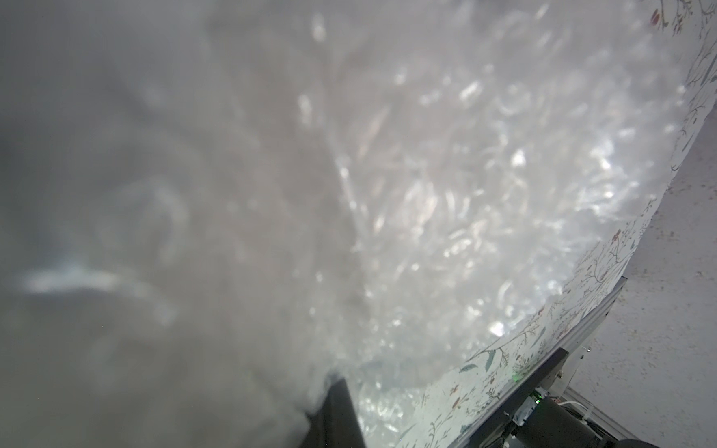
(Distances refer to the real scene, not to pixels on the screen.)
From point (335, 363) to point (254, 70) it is 8.2cm.
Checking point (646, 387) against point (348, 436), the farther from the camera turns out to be point (646, 387).
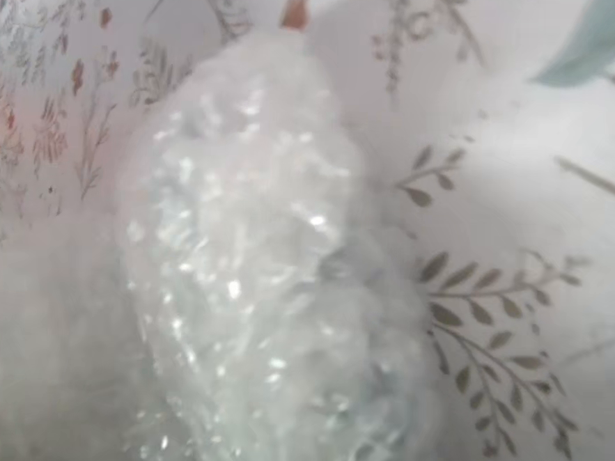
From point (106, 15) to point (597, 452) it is 25.9cm.
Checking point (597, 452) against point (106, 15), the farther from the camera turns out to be point (106, 15).
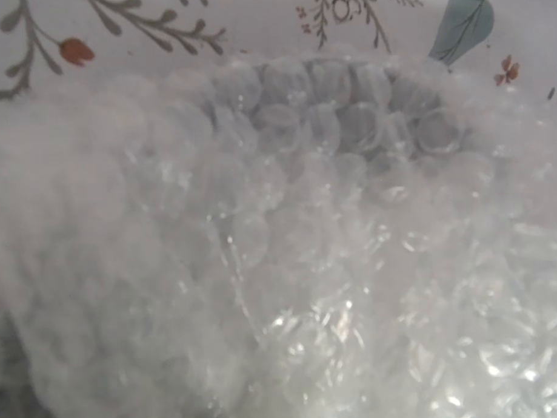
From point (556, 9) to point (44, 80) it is 15.8cm.
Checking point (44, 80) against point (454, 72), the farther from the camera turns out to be point (454, 72).
